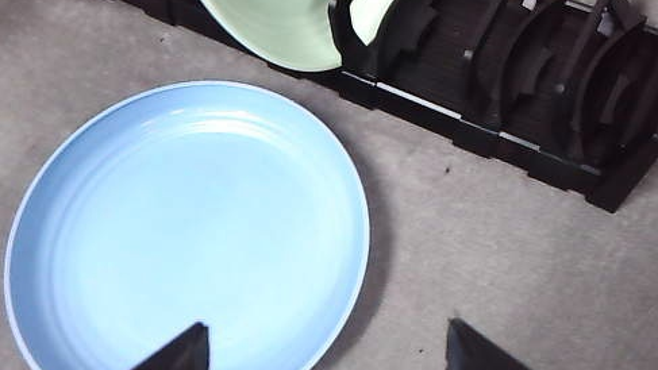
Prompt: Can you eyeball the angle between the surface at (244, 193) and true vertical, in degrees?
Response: 89

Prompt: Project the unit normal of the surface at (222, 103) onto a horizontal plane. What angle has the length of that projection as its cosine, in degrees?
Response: 40

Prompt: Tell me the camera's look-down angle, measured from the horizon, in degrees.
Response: 64

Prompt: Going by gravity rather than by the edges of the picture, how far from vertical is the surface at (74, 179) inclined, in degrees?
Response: 40

